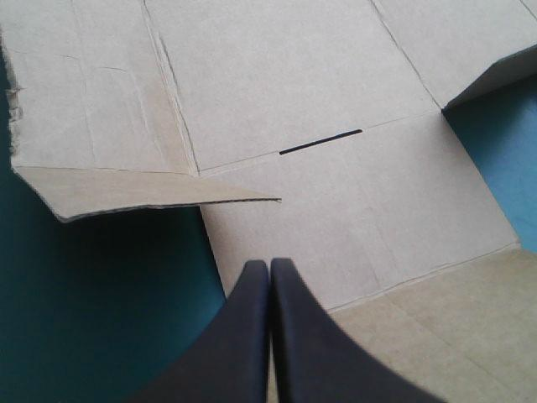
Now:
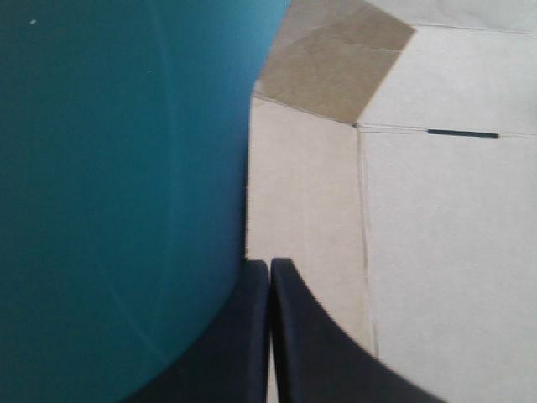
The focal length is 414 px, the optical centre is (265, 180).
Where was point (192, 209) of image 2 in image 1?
out of view
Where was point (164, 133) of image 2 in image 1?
out of view
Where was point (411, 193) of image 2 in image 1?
out of view
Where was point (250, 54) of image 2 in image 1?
out of view
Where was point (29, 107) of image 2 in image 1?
out of view
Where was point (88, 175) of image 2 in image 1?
out of view
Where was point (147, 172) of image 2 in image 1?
out of view
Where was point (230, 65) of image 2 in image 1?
out of view
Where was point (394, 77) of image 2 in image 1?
out of view
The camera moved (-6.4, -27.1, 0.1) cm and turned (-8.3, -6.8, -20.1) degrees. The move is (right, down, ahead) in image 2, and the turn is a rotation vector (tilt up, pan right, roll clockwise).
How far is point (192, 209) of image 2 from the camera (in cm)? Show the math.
Match in image 1: out of view, so can't triangulate
Estimated depth ≈ 30.6 cm
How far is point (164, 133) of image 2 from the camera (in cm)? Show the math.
Match in image 1: out of view, so can't triangulate
Estimated depth ≈ 32.3 cm
